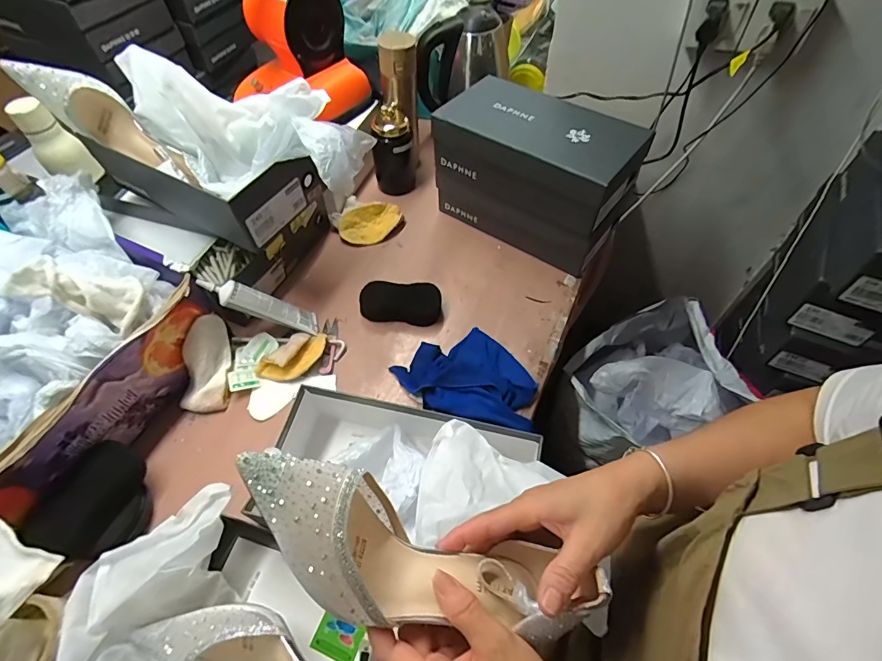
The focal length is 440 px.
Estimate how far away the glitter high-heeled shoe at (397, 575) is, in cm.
29.3
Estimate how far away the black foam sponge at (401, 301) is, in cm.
70.4
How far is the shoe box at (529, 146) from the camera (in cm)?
69.5
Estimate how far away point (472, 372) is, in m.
0.62
